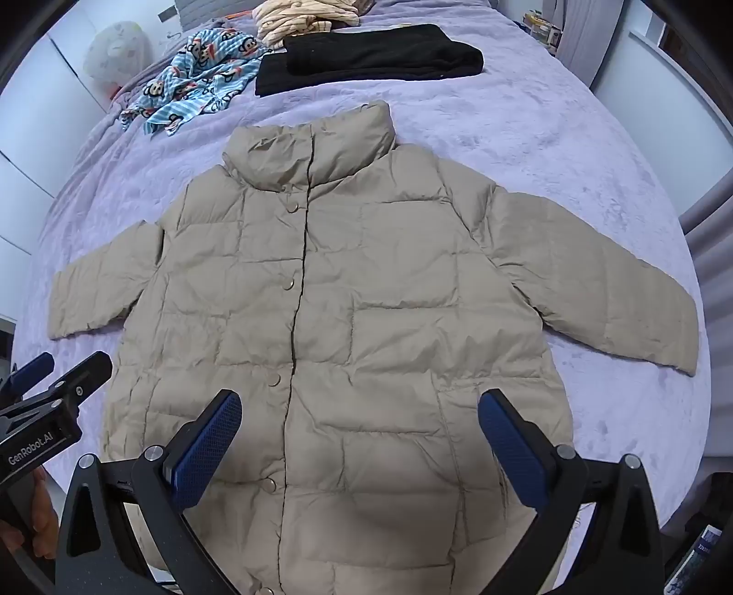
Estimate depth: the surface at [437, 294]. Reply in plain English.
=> The surface at [437, 294] sits about 10.0 inches away.
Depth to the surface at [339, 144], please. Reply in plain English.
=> About 11.4 inches from the camera.
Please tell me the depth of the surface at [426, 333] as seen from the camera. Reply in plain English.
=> Close to 9.6 inches.
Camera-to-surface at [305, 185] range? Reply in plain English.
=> Estimated at 12.3 inches.
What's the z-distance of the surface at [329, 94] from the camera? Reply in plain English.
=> 15.5 inches from the camera.
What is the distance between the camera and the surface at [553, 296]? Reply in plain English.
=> Estimated at 9.4 inches.
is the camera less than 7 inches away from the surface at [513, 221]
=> no
